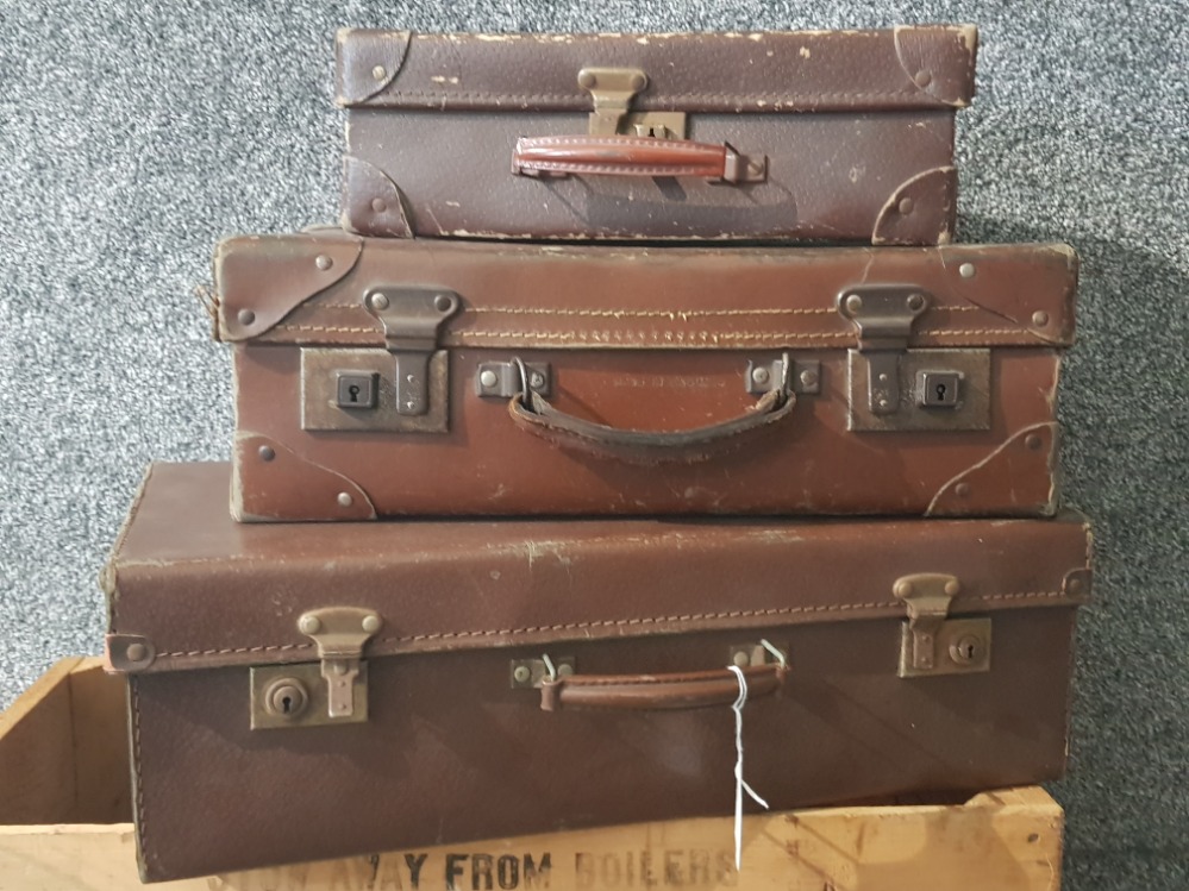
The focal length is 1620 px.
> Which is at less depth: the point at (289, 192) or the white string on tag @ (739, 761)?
The closer one is the white string on tag @ (739, 761).
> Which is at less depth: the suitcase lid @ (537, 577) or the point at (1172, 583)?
The closer one is the suitcase lid @ (537, 577).
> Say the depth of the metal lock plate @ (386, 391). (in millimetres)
Its depth is about 925 mm.
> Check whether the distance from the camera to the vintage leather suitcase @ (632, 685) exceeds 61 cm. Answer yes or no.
Yes
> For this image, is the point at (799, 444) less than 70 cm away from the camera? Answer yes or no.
No
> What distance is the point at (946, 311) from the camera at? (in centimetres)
About 93.5 cm.
